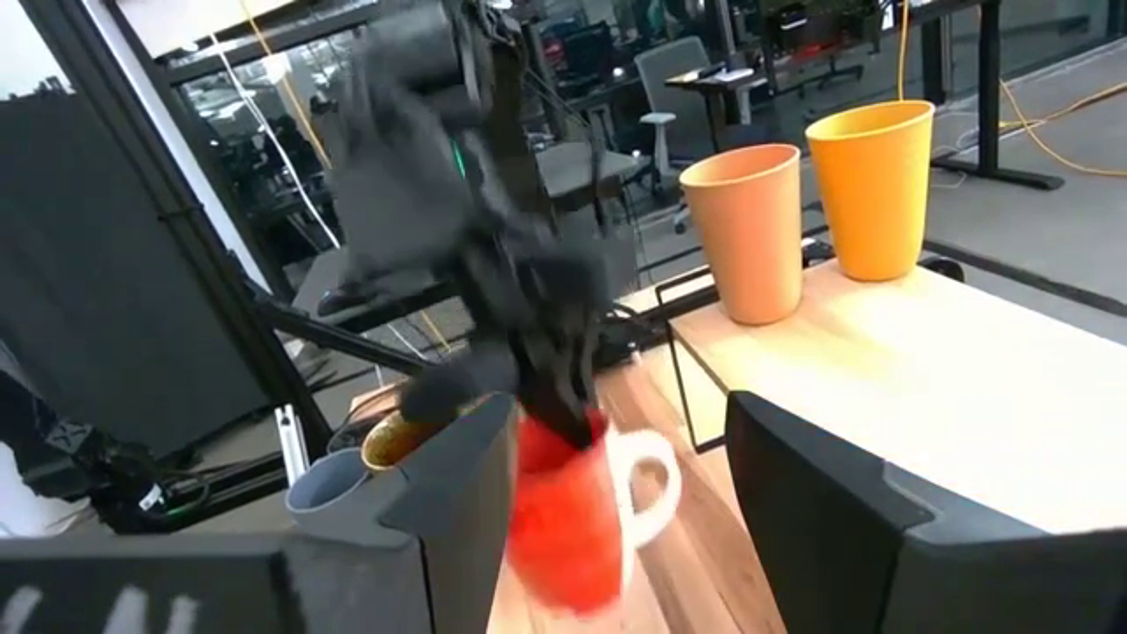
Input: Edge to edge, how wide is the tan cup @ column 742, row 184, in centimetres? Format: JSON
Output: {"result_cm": 7.4}
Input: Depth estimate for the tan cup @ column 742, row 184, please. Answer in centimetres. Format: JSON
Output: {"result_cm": 39.4}
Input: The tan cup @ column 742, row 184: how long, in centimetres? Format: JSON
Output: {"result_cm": 13.6}
